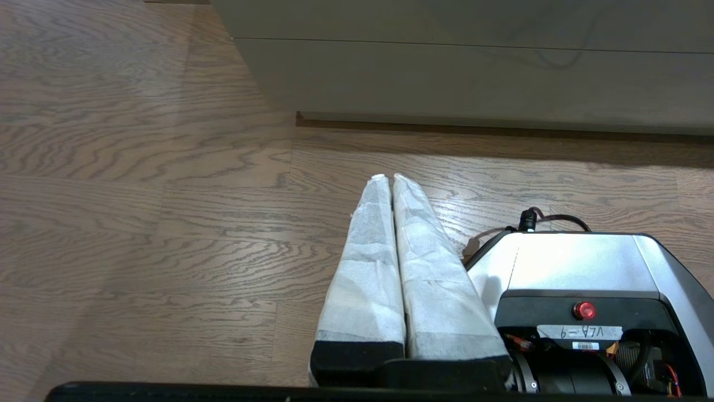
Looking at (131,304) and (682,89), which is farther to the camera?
(131,304)

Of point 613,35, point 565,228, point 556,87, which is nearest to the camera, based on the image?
point 613,35

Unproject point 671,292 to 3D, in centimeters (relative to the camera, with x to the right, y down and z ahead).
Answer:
(48.6, 13.1, 56.8)

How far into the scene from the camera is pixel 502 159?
0.87 m

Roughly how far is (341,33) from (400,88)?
187 millimetres

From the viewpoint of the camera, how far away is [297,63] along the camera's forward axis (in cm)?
62.8

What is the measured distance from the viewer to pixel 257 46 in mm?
583

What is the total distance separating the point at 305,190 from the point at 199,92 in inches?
14.75

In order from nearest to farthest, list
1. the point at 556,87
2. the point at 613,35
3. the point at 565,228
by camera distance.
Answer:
1. the point at 613,35
2. the point at 556,87
3. the point at 565,228

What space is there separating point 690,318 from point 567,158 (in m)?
0.42

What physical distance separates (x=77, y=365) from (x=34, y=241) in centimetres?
30.8

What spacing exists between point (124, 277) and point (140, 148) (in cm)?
30.9

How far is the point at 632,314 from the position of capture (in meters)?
0.57

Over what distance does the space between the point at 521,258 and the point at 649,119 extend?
47.3cm

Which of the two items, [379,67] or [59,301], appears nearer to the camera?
[379,67]

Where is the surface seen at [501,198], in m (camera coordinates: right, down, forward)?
(0.333, -0.022, 0.855)

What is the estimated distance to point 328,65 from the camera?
0.63 m

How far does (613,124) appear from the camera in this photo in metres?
0.80

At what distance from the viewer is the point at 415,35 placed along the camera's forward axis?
1.759ft

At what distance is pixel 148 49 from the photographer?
94.8 cm

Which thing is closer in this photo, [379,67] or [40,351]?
[379,67]

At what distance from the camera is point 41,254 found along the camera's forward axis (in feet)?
2.79

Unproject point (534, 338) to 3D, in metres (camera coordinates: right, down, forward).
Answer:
(0.281, 0.208, 0.586)
